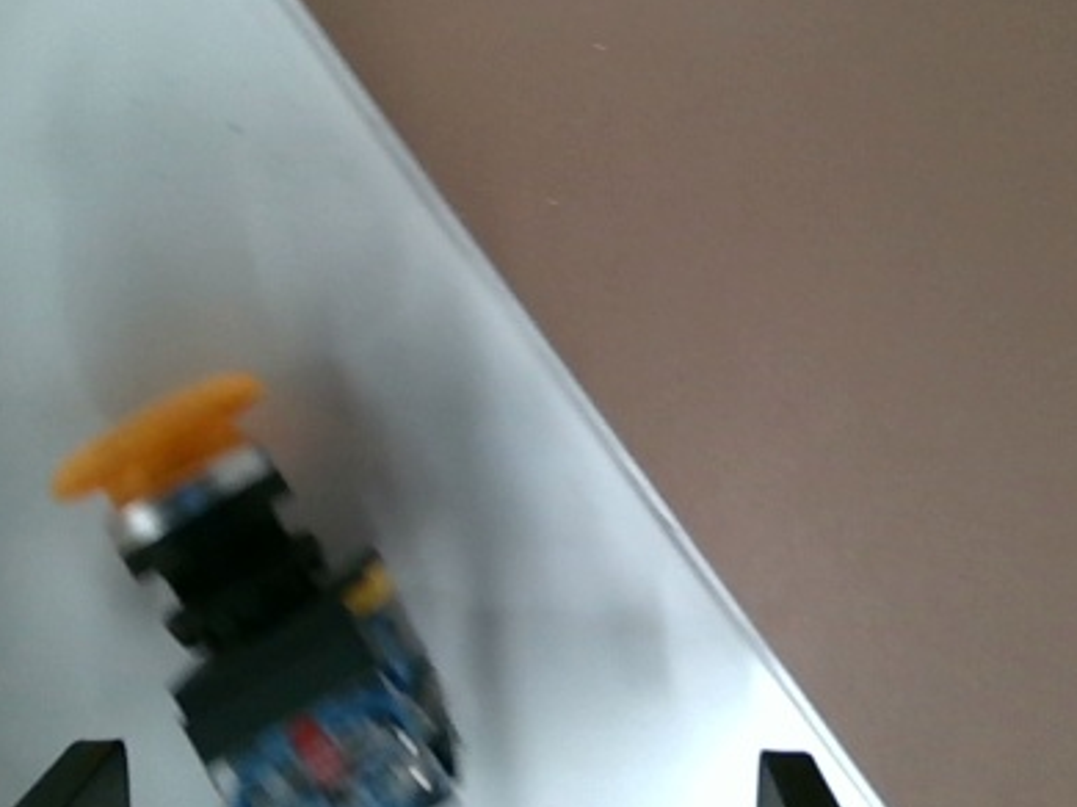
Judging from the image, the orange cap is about 37 millimeters long.
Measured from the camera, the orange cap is 183 millimeters away.
